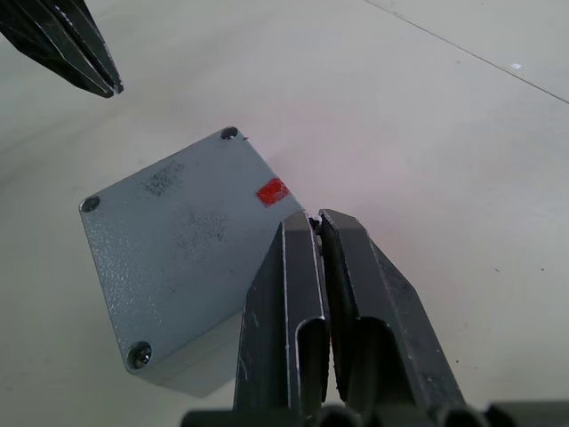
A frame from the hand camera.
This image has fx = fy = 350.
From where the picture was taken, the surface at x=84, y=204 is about 5.3 inches away.
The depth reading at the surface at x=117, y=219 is 5.0 inches.
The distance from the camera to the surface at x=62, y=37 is 5.1 inches.
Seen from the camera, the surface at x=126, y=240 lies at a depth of 4.7 inches.
